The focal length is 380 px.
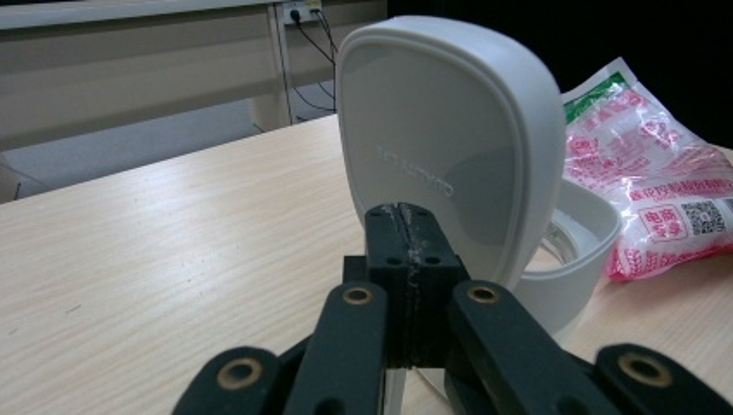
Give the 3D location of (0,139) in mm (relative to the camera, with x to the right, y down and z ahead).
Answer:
(-1176, -221, 1200)

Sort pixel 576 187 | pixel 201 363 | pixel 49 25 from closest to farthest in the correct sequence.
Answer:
pixel 576 187 → pixel 201 363 → pixel 49 25

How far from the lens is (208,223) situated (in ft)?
1.071

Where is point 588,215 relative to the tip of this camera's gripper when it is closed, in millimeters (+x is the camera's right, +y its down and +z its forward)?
(89, -4, 52)

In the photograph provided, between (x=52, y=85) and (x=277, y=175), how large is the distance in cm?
127.0

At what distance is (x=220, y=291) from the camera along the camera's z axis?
0.261 m

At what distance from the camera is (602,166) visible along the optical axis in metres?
0.331

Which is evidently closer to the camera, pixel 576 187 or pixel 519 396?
pixel 519 396

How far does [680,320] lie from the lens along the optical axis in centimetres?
23.6

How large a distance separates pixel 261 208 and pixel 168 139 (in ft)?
6.431

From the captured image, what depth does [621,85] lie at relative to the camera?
1.155ft

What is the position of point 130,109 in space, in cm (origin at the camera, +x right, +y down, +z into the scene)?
(-84.3, -35.1, 133.1)

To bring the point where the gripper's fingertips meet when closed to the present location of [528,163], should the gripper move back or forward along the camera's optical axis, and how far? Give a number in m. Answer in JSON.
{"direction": "back", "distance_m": 0.023}

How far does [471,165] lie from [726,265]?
0.313 m

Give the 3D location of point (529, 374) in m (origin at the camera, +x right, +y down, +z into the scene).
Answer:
(0.023, 0.023, 0.052)

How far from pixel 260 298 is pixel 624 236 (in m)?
0.250

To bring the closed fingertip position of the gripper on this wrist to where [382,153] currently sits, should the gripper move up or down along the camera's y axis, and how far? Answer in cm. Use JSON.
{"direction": "up", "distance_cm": 2.5}

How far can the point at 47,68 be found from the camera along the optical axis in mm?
1170

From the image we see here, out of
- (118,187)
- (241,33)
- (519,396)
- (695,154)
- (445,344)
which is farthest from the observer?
(241,33)

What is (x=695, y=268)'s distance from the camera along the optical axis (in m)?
0.274

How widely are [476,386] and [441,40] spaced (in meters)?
0.069

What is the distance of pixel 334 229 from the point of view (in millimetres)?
319

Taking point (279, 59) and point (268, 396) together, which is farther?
point (279, 59)

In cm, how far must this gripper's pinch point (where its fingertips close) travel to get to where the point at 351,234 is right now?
20.2

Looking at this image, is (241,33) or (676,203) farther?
(241,33)

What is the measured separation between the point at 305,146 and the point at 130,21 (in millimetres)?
1145

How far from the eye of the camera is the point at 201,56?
1.351 metres
